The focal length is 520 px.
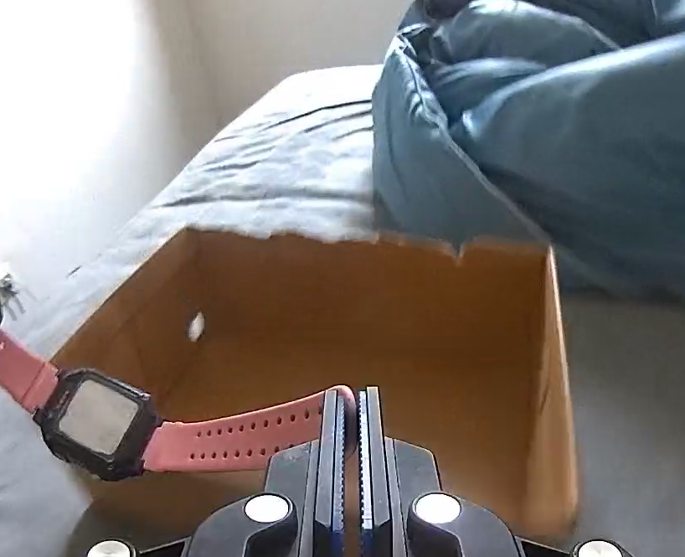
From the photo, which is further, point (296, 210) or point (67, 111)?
point (67, 111)

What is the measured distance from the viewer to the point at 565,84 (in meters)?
0.44

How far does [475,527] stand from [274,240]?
14.71 inches

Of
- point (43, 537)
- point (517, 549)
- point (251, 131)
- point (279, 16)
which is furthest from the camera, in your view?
point (279, 16)

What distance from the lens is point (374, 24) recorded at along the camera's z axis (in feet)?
5.74

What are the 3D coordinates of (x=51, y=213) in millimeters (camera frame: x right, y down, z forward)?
(-867, -194, 1348)

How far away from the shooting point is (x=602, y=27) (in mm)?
621

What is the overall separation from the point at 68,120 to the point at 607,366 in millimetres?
1562

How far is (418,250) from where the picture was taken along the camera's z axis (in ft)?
1.29

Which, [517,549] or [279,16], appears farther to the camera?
[279,16]

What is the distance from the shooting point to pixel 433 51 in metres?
0.69

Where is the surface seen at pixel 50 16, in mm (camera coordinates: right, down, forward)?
(-897, -797, 1236)

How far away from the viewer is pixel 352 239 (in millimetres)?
407

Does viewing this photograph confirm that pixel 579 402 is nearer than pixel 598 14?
Yes

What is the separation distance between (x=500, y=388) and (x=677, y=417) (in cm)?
14.7

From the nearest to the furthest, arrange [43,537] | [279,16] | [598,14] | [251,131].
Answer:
1. [43,537]
2. [598,14]
3. [251,131]
4. [279,16]

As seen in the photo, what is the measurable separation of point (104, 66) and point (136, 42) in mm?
193

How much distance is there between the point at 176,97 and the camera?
184.9 cm

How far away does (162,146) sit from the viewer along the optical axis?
5.901ft

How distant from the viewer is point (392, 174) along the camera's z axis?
1.956ft

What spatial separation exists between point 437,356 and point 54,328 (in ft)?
1.42

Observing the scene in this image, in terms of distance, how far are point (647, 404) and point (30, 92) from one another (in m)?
1.58

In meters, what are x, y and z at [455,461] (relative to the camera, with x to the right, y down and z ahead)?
(0.079, 0.128, 0.337)
